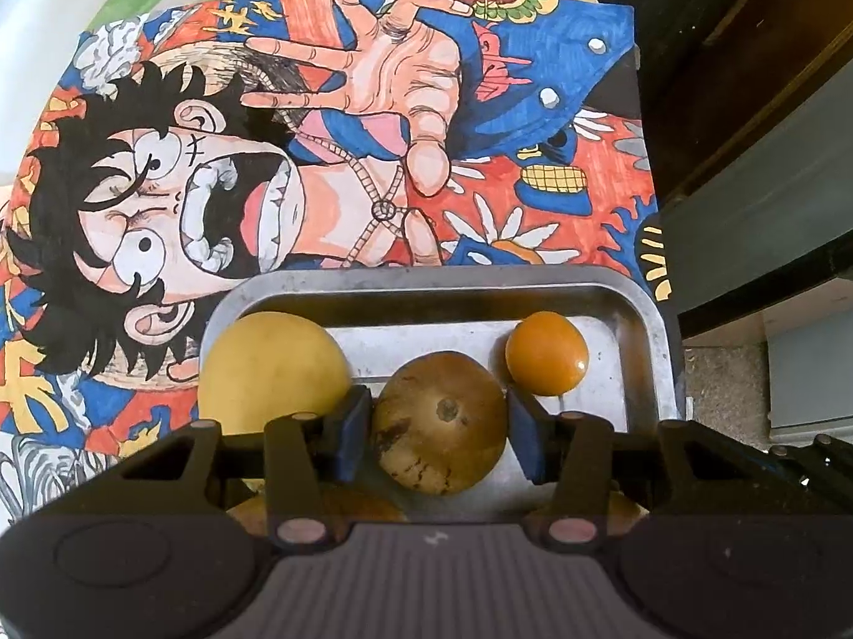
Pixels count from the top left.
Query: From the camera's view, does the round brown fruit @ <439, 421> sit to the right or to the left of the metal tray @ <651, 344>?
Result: left
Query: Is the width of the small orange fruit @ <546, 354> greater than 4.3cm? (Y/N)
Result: N
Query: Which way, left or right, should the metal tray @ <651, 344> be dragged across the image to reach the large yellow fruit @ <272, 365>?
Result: left
